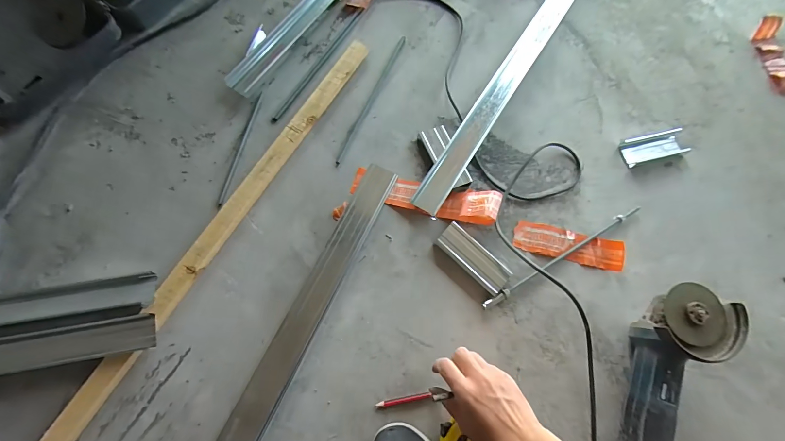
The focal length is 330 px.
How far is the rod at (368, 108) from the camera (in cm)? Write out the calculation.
Endpoints: (405, 36), (335, 163)
Physical size ≈ 27.6 cm
Apparent size = √((405 − 335)² + (163 − 36)²) = 145 px
Depth = focal length × physical size / apparent size = 330 × 27.6 / 145 = 62.8 cm
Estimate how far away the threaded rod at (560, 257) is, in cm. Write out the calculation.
Endpoints: (485, 309), (639, 206)
Physical size ≈ 30.9 cm
Apparent size = √((639 − 485)² + (309 − 206)²) = 185 px
Depth = focal length × physical size / apparent size = 330 × 30.9 / 185 = 55.1 cm
